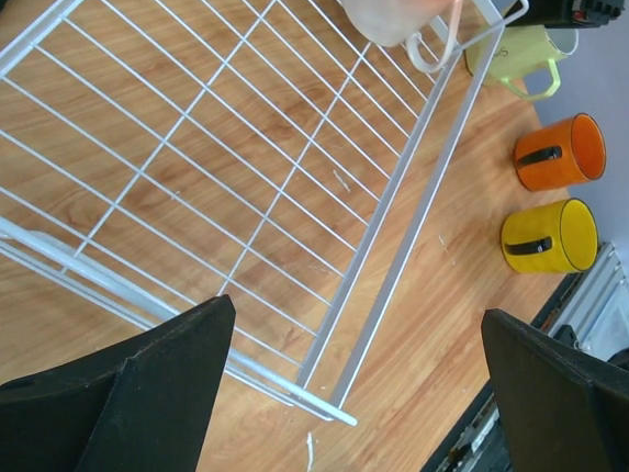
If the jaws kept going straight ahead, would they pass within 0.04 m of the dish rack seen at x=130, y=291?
no
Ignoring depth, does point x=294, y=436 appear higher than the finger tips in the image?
no
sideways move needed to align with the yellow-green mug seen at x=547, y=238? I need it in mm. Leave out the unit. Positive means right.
+209
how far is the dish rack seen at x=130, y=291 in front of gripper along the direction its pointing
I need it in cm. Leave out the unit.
1.9
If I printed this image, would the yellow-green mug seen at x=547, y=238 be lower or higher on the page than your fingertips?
higher
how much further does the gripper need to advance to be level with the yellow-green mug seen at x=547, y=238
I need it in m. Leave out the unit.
0.249
